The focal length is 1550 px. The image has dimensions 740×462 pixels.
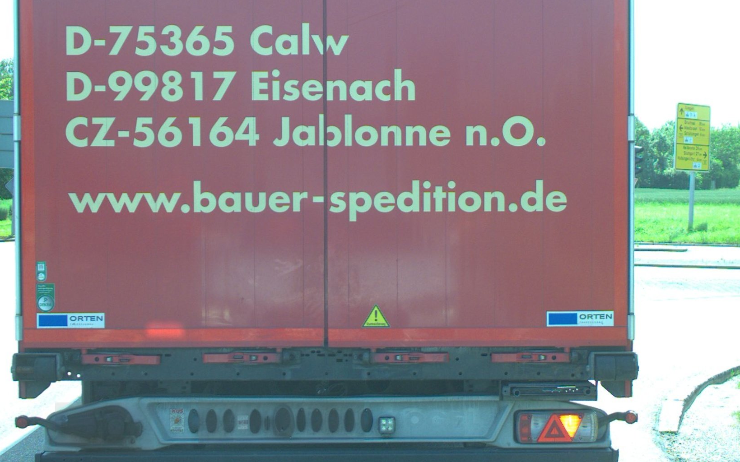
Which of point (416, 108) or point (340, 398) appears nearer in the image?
point (416, 108)

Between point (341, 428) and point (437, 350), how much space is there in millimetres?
561

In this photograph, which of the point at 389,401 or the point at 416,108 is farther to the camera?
the point at 389,401

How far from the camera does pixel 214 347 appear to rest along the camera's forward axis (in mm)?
6319

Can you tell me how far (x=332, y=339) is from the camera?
6.30 metres

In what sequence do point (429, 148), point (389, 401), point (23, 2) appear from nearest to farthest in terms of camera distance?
point (23, 2)
point (429, 148)
point (389, 401)

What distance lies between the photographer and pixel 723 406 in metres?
12.2

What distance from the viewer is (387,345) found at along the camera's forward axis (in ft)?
20.7

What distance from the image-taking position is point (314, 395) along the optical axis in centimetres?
847

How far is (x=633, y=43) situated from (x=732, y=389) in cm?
766

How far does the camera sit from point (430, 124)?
6.34m

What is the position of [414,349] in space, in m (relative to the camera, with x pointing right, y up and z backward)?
(0.18, -0.48, -6.32)

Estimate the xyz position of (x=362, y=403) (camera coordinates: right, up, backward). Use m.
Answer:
(-0.04, -0.94, -8.51)

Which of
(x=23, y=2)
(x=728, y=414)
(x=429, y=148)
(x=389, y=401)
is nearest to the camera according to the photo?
(x=23, y=2)

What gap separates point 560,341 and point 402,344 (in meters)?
0.64

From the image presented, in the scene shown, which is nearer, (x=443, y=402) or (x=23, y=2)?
(x=23, y=2)

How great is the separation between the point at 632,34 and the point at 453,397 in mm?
2861

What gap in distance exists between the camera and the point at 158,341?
632cm

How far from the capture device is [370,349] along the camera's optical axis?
20.7 feet

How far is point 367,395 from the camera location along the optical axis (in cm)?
845

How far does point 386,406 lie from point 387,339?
2172 millimetres

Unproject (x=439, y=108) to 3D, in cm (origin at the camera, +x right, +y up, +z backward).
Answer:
(29, 51, -642)

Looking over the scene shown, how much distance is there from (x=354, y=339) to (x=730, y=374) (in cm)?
828
